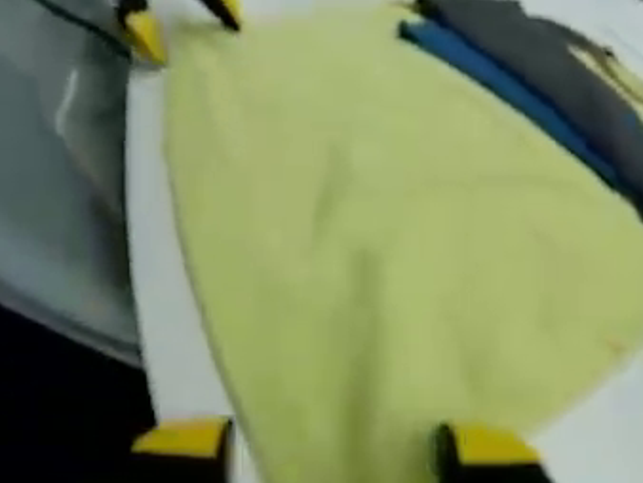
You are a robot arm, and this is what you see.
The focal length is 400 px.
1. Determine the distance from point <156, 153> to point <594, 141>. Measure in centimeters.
27 centimeters
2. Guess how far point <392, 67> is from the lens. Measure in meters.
0.26 meters
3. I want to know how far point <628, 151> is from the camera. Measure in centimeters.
20 centimeters
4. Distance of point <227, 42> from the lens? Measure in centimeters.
29 centimeters
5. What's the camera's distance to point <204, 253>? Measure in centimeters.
16 centimeters
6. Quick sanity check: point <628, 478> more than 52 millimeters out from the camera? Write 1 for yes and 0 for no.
1
